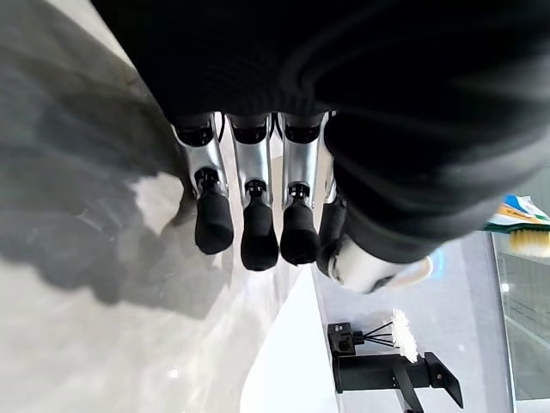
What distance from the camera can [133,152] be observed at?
0.10 metres

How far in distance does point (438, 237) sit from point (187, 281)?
105 millimetres

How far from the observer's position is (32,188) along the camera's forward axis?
0.07 metres

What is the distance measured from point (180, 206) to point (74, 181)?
4.2 centimetres

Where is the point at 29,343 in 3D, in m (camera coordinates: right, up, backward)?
(-0.066, -0.031, -0.070)

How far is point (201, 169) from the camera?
0.375 ft

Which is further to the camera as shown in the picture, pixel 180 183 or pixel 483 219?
pixel 180 183

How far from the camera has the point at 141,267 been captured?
0.10 meters

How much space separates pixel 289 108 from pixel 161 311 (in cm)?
9.3

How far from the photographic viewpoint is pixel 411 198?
0.06m

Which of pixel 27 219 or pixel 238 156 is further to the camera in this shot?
pixel 238 156

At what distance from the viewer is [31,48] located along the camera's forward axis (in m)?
0.07

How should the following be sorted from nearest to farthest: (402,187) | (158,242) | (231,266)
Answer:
(402,187) < (158,242) < (231,266)

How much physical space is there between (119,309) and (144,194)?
42 millimetres

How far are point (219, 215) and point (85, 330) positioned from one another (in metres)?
0.06

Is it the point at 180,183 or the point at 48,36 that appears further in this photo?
the point at 180,183

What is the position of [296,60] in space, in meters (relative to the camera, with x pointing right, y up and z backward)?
(0.004, 0.038, -0.061)

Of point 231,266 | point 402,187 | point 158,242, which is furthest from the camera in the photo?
point 231,266

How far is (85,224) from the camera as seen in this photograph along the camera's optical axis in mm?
81

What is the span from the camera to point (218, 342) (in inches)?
6.24

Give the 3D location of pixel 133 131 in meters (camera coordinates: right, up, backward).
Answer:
(-0.056, 0.035, -0.101)

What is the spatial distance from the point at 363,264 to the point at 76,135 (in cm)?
10.1

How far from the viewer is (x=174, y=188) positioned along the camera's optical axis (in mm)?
116
